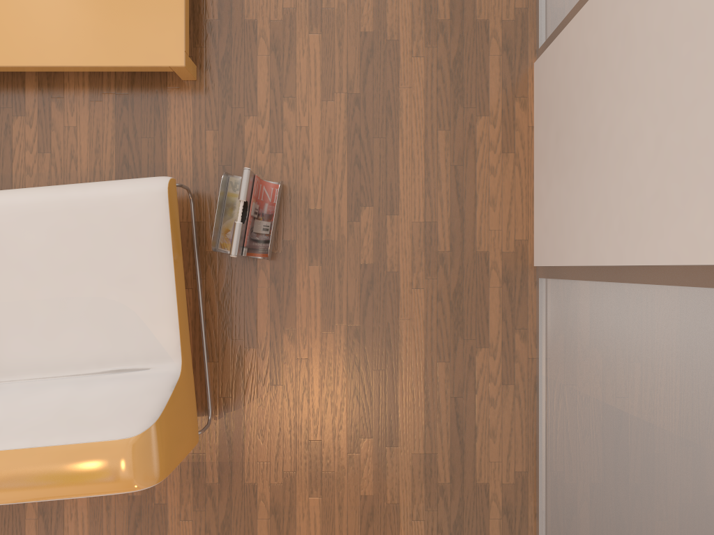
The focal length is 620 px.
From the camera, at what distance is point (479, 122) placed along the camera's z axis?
2.13m

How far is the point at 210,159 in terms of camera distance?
2133mm

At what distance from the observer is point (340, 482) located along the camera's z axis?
2.13m

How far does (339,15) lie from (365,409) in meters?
1.36

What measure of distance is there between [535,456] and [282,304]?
40.1 inches

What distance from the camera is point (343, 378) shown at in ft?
6.99

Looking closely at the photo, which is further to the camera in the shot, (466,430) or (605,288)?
(466,430)

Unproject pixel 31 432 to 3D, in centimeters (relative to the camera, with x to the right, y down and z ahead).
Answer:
(-80, 41, 152)

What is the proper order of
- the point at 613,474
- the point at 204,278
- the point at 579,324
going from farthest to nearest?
the point at 204,278
the point at 579,324
the point at 613,474

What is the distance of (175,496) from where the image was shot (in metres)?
2.13

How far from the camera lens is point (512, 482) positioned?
2.13 metres

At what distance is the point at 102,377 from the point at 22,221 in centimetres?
51

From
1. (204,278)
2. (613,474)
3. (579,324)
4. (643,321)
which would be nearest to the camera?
(643,321)

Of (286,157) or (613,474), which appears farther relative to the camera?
(286,157)

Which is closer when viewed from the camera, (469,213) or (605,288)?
(605,288)

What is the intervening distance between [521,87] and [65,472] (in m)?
1.80

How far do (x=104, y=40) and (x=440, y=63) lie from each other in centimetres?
111

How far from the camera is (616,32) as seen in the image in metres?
1.46

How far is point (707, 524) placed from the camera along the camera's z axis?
43.7 inches

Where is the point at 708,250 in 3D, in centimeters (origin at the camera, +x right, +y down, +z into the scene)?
(61, -3, 107)

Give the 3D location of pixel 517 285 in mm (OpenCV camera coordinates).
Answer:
(552, 64, 2132)

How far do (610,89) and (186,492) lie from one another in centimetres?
182

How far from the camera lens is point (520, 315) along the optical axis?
2132 millimetres
